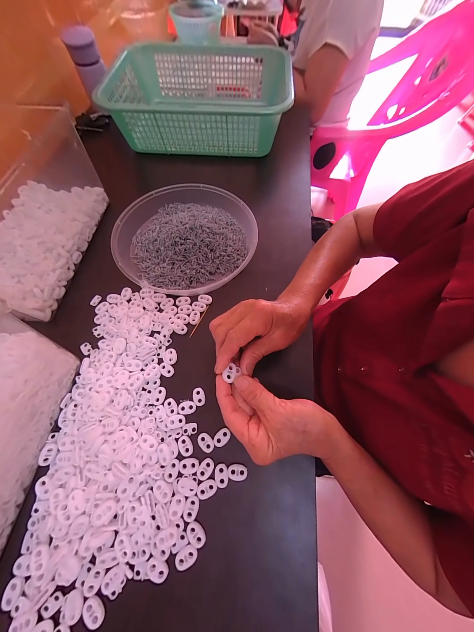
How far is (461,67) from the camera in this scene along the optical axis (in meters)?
0.688

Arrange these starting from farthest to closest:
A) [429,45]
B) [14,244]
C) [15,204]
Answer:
1. [429,45]
2. [15,204]
3. [14,244]

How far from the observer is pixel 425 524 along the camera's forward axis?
0.210 meters

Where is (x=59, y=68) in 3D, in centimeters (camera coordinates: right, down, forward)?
(-42.8, -59.7, 51.6)

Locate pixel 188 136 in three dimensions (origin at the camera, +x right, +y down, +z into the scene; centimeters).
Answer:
(-10.2, -37.8, 45.2)

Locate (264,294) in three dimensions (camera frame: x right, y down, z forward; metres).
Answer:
(0.045, -0.036, 0.353)

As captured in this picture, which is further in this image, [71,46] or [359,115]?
[359,115]

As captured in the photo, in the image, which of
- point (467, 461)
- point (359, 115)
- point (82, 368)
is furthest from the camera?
point (359, 115)

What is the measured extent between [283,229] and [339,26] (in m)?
0.789

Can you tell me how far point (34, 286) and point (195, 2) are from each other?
1.605 m

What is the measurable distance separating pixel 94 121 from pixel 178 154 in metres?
0.251

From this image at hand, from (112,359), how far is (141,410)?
81mm

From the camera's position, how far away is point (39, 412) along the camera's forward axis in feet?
0.798

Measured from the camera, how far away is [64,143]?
33.1cm

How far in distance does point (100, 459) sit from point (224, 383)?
16.2 cm

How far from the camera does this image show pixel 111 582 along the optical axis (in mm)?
210

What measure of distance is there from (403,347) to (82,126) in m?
0.802

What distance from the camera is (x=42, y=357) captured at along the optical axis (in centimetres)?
23.3

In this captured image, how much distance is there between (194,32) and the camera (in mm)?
976

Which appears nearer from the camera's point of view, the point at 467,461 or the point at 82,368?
the point at 467,461

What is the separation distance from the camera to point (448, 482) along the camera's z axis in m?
0.178

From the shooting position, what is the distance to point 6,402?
20.3cm

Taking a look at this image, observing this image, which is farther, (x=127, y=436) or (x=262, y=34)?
(x=262, y=34)
